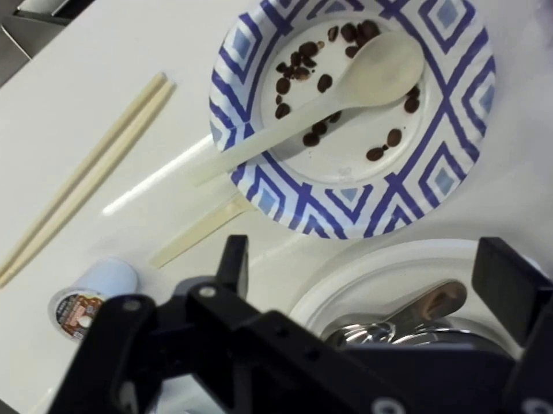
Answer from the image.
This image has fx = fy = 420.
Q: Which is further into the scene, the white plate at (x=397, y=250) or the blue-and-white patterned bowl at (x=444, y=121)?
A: The white plate
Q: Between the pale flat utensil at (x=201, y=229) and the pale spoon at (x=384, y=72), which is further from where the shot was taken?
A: The pale flat utensil
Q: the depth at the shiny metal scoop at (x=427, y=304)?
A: 30.5 centimeters
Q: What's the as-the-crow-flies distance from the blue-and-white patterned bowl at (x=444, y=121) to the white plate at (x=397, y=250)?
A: 8.8 centimeters
